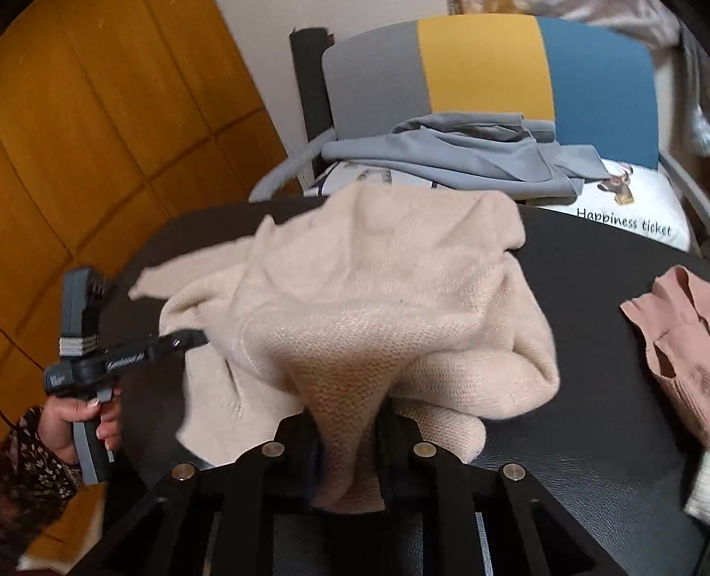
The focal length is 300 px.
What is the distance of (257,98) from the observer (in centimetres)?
125.2

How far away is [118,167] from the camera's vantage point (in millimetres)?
739

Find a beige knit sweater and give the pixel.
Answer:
(384, 286)

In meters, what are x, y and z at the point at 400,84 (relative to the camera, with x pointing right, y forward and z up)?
(0.149, 0.774, 0.654)

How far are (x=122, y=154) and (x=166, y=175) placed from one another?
0.728ft

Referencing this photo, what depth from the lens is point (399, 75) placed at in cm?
75.6

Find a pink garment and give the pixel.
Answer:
[681, 329]

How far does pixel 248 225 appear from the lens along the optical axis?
565 millimetres

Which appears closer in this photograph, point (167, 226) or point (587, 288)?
point (587, 288)

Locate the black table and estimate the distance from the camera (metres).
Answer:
(585, 267), 0.265 metres

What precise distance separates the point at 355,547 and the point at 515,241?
1.073ft

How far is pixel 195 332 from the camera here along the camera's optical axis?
0.26 meters

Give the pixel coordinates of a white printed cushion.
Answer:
(633, 209)

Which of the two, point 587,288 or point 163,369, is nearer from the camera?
point 587,288

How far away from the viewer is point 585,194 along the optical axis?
0.48 metres

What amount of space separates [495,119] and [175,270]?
839 millimetres

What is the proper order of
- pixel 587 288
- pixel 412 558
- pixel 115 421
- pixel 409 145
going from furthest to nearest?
pixel 409 145 > pixel 587 288 > pixel 115 421 > pixel 412 558

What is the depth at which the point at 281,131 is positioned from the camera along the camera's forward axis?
1.41m

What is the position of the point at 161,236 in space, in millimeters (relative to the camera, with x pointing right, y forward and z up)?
(-600, 772, 175)

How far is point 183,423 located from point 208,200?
1126 millimetres

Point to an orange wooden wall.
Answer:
[83,123]

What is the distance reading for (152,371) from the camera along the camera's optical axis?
1.090 ft
